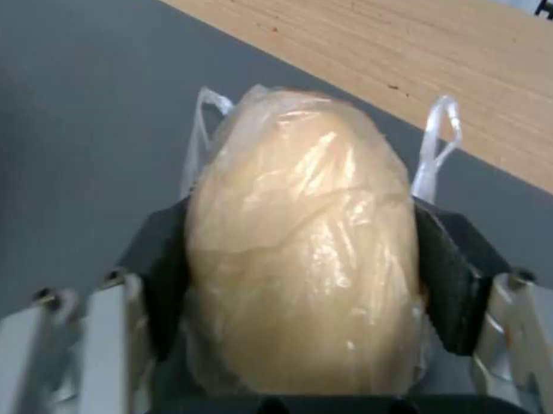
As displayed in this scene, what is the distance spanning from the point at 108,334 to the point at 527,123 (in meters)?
0.249

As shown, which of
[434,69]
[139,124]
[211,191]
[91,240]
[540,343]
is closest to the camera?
[540,343]

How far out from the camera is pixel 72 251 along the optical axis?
11.3cm

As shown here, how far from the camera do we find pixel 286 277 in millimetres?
84

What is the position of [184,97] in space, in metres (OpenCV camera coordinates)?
(-0.052, -0.047, 0.167)

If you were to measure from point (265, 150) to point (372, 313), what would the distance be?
48 millimetres

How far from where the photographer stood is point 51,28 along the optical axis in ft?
0.630

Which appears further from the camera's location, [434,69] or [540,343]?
[434,69]

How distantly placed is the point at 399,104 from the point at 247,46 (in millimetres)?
106

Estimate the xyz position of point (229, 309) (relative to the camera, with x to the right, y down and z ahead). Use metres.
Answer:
(-0.014, 0.023, 0.089)

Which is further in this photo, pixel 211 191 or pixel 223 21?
pixel 223 21

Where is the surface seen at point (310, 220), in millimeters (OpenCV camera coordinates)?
(10, 3, 85)

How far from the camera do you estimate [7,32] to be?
18.6 cm

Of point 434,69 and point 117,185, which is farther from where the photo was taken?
point 434,69

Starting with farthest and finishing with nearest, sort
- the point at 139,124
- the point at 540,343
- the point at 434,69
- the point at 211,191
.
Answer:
the point at 434,69
the point at 139,124
the point at 211,191
the point at 540,343

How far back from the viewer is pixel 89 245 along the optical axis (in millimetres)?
115

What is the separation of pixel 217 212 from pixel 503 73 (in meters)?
0.250

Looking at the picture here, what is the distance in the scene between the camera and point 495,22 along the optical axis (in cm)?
27.9

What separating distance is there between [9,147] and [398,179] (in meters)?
0.171

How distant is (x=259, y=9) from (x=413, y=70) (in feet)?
0.414

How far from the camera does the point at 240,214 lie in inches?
3.52

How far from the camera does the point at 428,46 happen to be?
23.6 cm

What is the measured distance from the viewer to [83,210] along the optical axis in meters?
0.123
